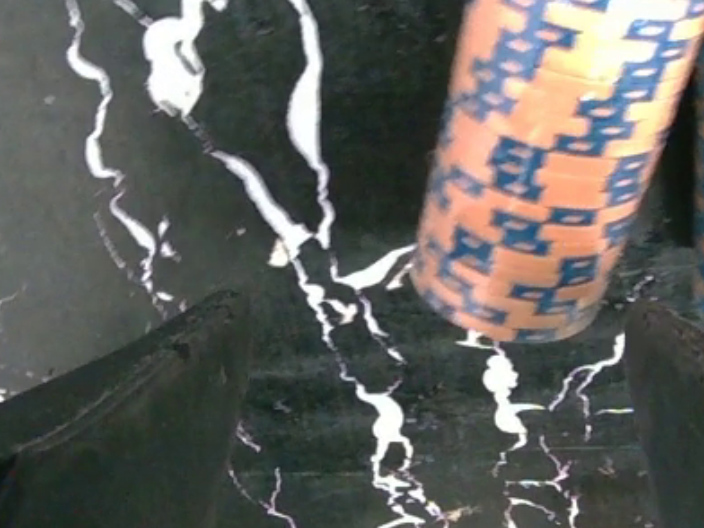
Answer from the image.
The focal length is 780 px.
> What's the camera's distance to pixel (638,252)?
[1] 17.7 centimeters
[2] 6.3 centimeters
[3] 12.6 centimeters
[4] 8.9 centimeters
[1] 17.7 centimeters
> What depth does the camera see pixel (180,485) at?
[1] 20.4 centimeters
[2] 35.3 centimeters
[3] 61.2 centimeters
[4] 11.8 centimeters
[4] 11.8 centimeters
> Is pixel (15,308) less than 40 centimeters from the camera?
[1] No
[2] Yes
[2] Yes
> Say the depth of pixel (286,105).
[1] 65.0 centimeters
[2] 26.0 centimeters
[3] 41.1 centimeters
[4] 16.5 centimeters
[4] 16.5 centimeters
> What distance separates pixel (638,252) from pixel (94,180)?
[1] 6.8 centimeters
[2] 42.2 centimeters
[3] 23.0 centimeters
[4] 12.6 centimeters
[4] 12.6 centimeters
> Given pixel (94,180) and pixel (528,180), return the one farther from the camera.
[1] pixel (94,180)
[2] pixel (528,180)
[1] pixel (94,180)
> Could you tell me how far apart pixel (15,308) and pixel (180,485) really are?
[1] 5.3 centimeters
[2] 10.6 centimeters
[2] 10.6 centimeters
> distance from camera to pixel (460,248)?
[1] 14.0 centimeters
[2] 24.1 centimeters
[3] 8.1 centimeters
[1] 14.0 centimeters
